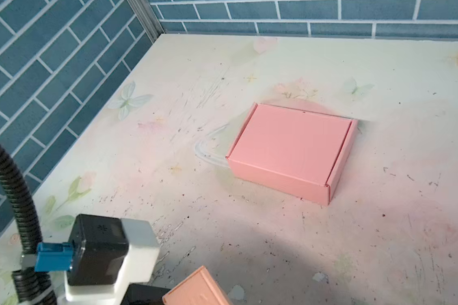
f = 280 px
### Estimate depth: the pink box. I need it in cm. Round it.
37

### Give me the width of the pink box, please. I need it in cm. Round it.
16

